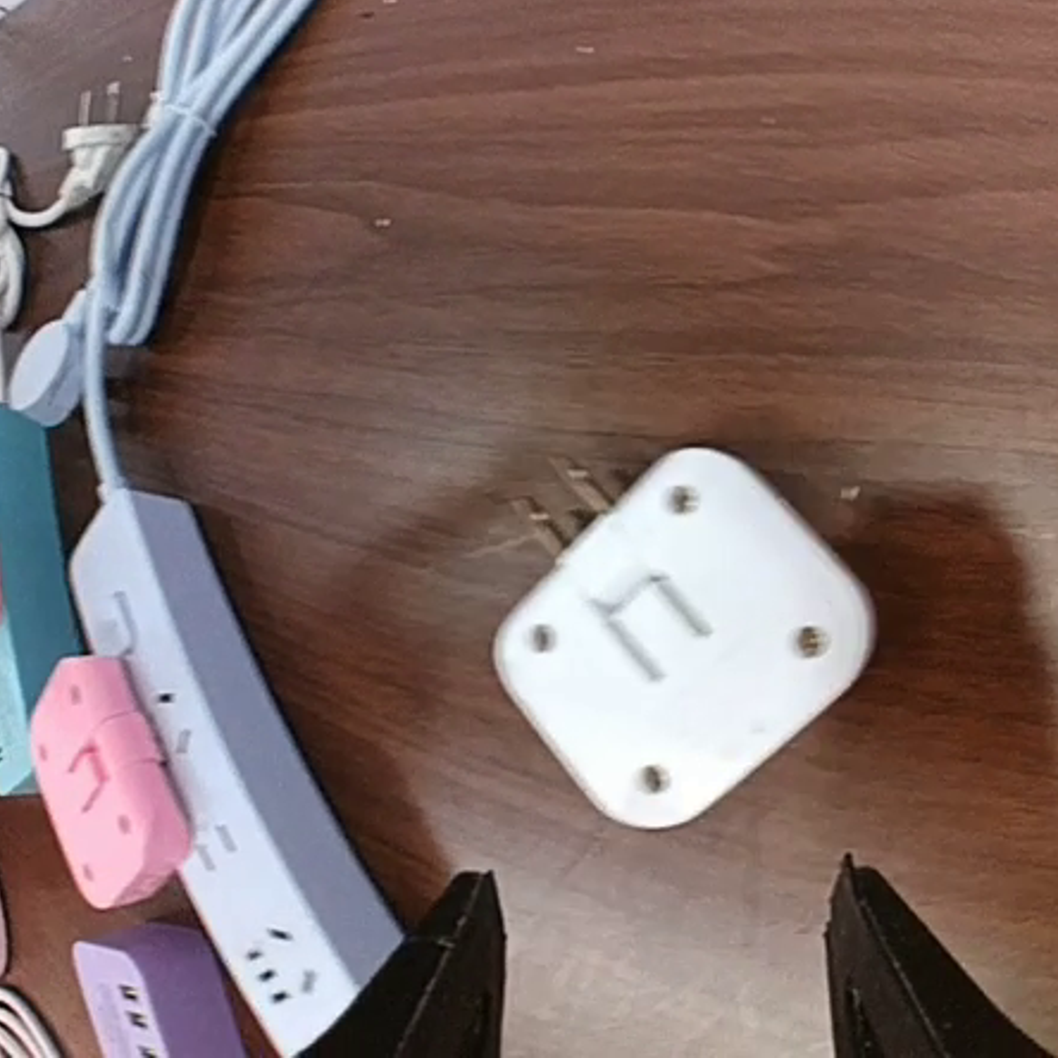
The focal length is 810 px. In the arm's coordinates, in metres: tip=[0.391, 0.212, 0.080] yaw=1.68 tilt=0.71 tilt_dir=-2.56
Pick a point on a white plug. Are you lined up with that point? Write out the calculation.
White plug: at (696, 627)
Spot straight below the gripper: (786, 811)
Error right in the picture ≈ -0.012 m
Error up in the picture ≈ 0.038 m
Picture right, in the arm's axes = (cos(yaw), sin(yaw)) = (cos(1.68), sin(1.68)) = (-0.109, 0.994)
Picture up, in the arm's axes = (-sin(yaw), cos(yaw)) = (-0.994, -0.109)
Move = error right * picture right + error up * picture up = -0.012 * (-0.109, 0.994) + 0.038 * (-0.994, -0.109) = (-0.036, -0.016) m
Target = tip + move = (0.391, 0.212) + (-0.036, -0.016) = (0.355, 0.196) m
Distance to move = sqrt((-0.036)^2 + (-0.016)^2) = 0.039 m
Lined up (within 0.02 m)? 0.039 >= 0.02, so no
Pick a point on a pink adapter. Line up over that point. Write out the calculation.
Pink adapter: at (103, 778)
Spot straight below the gripper: (786, 811)
Error right in the picture ≈ -0.171 m
Error up in the picture ≈ -0.006 m (measured parallel to the ground, though from here the point appears above the landing spot)
Picture right, in the arm's axes = (cos(yaw), sin(yaw)) = (cos(1.68), sin(1.68)) = (-0.109, 0.994)
Picture up, in the arm's axes = (-sin(yaw), cos(yaw)) = (-0.994, -0.109)
Move = error right * picture right + error up * picture up = -0.171 * (-0.109, 0.994) + (-0.006) * (-0.994, -0.109) = (0.025, -0.169) m
Target = tip + move = (0.391, 0.212) + (0.025, -0.169) = (0.416, 0.043) m
Distance to move = sqrt(0.025^2 + (-0.169)^2) = 0.171 m
Lined up before the move (within 0.02 m)? 0.171 >= 0.02, so no
